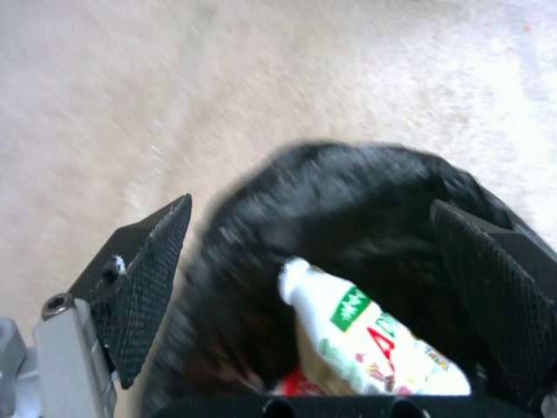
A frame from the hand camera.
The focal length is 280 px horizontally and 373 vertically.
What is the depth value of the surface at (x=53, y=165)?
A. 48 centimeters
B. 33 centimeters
A. 48 centimeters
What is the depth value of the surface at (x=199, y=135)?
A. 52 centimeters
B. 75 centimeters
A. 52 centimeters
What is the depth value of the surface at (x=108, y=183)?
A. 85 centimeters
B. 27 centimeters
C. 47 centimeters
C. 47 centimeters
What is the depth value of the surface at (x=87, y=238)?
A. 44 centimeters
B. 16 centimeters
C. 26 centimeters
A. 44 centimeters
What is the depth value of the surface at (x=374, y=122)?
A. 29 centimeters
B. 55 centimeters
B. 55 centimeters
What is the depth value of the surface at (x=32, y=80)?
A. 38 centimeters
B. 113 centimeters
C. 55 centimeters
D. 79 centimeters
C. 55 centimeters
